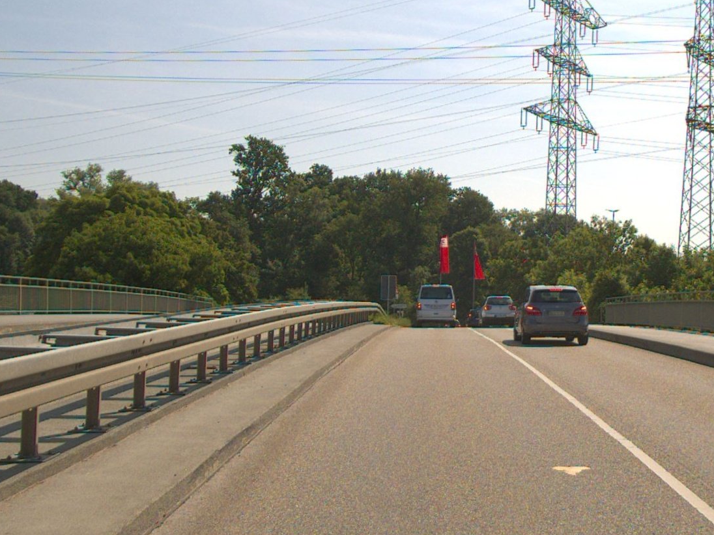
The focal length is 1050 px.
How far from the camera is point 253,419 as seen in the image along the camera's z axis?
9.99 meters

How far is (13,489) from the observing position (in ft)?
20.6

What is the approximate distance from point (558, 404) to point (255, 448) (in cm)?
468

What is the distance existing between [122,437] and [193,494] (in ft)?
4.77

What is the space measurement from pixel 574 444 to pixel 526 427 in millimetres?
1090

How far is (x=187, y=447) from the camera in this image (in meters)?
8.35

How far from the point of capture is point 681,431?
1025 cm

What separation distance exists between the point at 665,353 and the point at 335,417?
1348 centimetres

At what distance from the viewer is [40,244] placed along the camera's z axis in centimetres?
7510

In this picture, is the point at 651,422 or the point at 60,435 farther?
the point at 651,422

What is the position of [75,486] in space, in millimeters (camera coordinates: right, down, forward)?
(-1747, 1304, 6752)

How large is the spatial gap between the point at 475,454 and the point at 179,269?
51512mm

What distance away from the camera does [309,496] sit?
7248 millimetres

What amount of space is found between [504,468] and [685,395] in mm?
6208

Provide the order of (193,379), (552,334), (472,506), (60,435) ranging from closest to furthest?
1. (472,506)
2. (60,435)
3. (193,379)
4. (552,334)

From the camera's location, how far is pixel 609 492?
736 cm

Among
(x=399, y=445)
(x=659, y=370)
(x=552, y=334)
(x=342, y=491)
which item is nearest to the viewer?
(x=342, y=491)

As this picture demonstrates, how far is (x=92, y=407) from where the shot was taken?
9858 millimetres

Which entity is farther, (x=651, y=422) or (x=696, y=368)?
(x=696, y=368)

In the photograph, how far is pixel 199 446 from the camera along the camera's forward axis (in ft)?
27.5

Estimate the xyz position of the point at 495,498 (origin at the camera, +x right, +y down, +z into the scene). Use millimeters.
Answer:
(953, 1513, 7181)

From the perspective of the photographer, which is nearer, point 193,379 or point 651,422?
point 651,422

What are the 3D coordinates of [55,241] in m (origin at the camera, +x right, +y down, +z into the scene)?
(-20.46, -1.68, 73.75)
